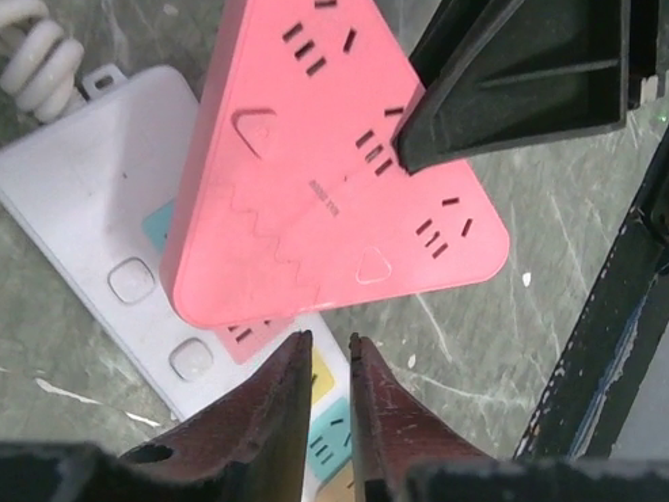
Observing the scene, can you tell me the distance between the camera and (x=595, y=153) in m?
0.415

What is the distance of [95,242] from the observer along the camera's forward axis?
21.8 centimetres

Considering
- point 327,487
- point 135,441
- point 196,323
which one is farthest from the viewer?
point 327,487

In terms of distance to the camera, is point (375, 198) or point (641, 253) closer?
point (375, 198)

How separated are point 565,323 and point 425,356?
135 mm

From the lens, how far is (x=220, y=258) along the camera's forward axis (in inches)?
7.57

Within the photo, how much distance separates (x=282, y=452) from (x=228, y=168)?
11.4 cm

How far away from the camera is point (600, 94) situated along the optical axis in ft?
0.685

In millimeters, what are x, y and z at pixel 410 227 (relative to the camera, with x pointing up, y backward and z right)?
(9, -218, 28)

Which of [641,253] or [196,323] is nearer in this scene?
[196,323]

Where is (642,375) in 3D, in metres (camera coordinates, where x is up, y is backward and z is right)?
(-0.107, -0.490, 0.266)

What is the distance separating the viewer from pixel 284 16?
18.2 cm

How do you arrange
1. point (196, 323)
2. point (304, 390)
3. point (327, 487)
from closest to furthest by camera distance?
1. point (304, 390)
2. point (196, 323)
3. point (327, 487)

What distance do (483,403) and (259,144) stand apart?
0.277 m

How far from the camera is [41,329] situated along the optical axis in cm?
24.0

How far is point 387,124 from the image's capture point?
0.670ft

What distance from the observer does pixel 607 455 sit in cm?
48.0

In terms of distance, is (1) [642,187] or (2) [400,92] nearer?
(2) [400,92]

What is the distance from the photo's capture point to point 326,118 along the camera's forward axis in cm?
19.5

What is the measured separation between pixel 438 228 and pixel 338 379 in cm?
10.3

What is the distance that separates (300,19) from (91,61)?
0.101 m

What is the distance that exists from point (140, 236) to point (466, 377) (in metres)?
0.238

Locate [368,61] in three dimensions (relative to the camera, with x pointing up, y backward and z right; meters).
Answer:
(0.062, -0.196, 0.011)
